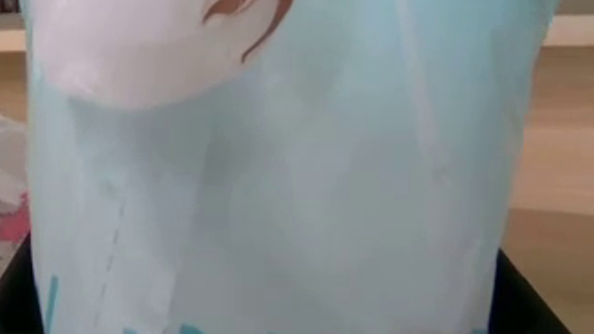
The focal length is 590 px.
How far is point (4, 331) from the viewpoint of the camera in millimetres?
77

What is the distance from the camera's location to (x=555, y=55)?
1.613 feet

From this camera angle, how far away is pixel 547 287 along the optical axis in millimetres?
439

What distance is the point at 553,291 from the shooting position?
0.434 m

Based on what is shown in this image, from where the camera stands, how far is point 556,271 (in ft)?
1.506

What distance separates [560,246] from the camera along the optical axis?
0.492 m

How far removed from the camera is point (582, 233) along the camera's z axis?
50.9 cm

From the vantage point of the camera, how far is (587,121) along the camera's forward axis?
50.8 centimetres
